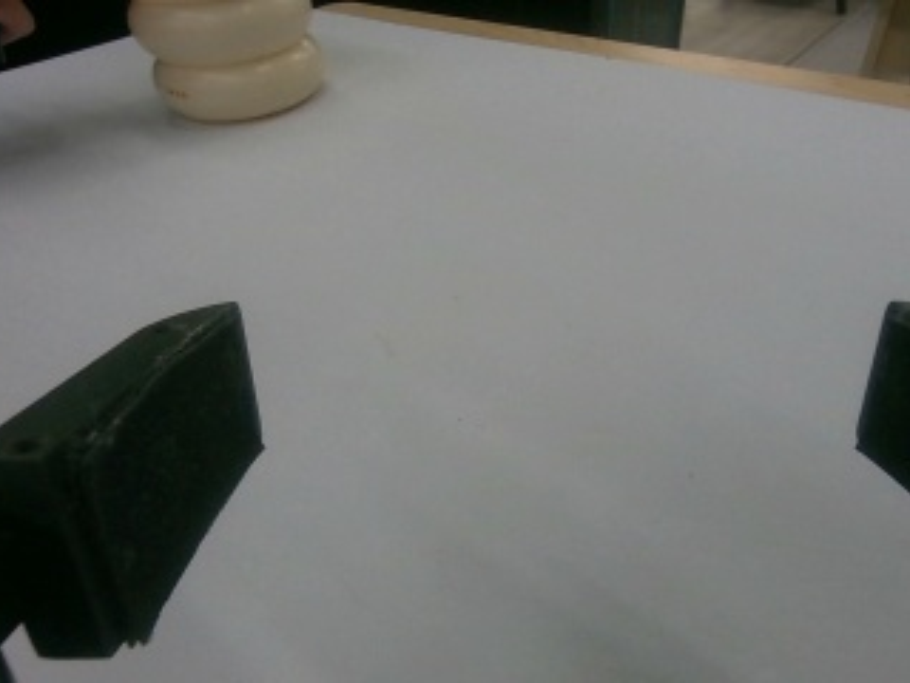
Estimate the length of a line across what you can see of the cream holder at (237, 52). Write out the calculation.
Physical size ≈ 9.0 cm
Opposite edges: (157, 61), (319, 61)
Size in pixels = 319 - 157 = 162 px
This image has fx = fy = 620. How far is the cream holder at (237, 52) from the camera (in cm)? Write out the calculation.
Depth = focal length × physical size / size in pixels = 620 × 9.0 / 162 = 34.4 cm
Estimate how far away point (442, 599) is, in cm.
14.4
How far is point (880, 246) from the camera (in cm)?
23.9
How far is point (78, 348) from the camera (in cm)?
22.2
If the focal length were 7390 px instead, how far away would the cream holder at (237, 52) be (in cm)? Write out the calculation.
Depth = focal length × physical size / size in pixels = 7390 × 9.0 / 162 = 410.6 cm
